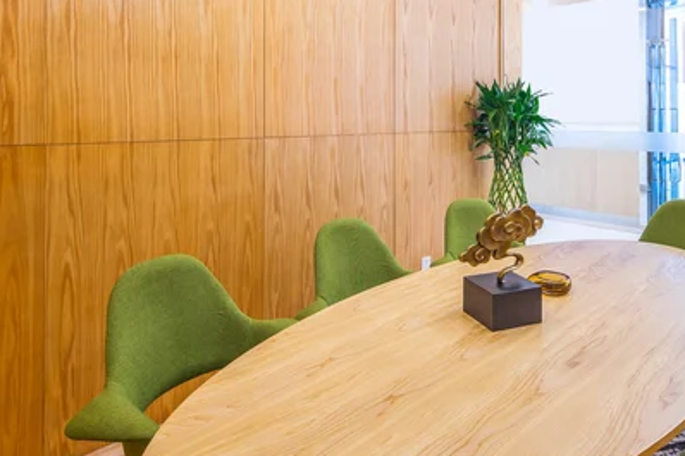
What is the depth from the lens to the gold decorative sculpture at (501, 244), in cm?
224.2
